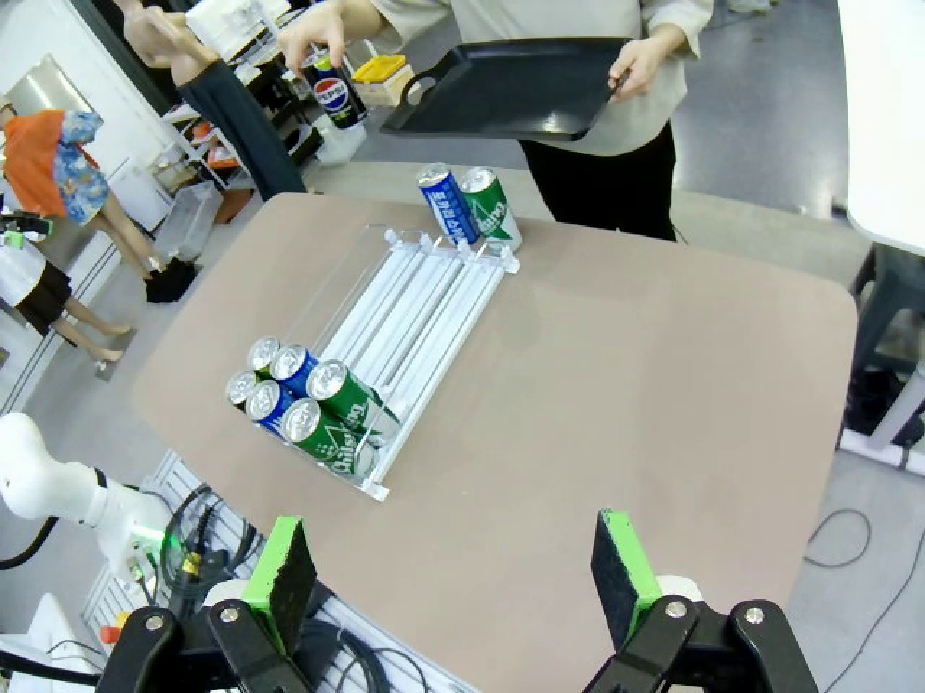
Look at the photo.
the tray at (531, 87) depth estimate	68.7 cm
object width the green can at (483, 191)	5.0 cm
